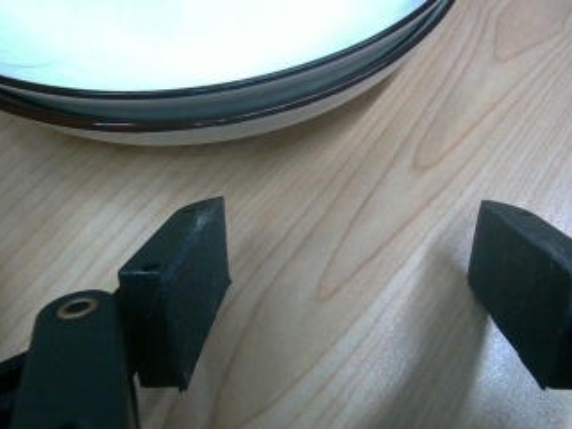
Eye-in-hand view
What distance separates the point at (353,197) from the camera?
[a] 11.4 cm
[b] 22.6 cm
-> a
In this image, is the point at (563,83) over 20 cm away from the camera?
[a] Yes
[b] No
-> b
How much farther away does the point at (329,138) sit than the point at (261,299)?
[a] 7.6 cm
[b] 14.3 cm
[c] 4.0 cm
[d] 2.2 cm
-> d
